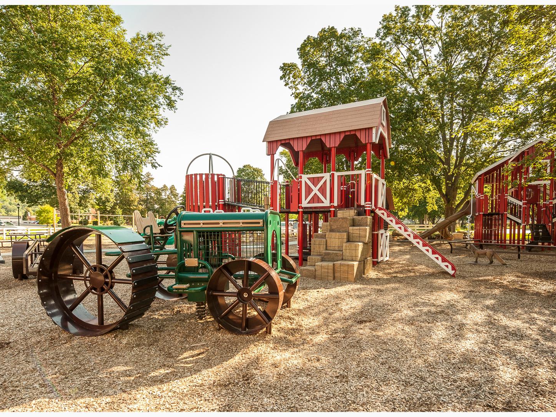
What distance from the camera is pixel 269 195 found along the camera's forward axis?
1160cm

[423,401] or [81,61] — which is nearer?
[423,401]

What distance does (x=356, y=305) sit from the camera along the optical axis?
5240mm

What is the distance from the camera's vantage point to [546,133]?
7.72m

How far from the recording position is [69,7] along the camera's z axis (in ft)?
53.2

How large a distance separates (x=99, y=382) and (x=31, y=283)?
645cm

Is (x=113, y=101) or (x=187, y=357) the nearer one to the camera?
(x=187, y=357)

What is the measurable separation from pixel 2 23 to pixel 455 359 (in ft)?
71.7

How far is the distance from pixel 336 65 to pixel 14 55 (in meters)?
16.1

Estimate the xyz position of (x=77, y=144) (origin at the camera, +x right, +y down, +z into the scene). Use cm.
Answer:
(-1040, -333, 1594)

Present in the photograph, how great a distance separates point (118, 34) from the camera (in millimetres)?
17989

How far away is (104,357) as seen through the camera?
346 cm

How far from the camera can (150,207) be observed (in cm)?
5326

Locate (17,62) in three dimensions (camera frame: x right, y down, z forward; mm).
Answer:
(-11389, -6445, 13650)

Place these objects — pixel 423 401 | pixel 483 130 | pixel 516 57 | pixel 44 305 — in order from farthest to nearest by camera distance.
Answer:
1. pixel 516 57
2. pixel 483 130
3. pixel 44 305
4. pixel 423 401

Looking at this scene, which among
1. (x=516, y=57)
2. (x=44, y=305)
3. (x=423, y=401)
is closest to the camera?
(x=423, y=401)

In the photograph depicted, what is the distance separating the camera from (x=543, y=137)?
8.23 m

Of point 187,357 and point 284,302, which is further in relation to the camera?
point 284,302

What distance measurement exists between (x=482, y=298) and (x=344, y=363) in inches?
169

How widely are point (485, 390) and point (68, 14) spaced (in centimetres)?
2229

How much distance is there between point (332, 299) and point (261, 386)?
3224mm

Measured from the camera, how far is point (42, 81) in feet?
50.7

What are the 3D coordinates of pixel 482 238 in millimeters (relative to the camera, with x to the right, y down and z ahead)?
(10431, 1534, 13569)
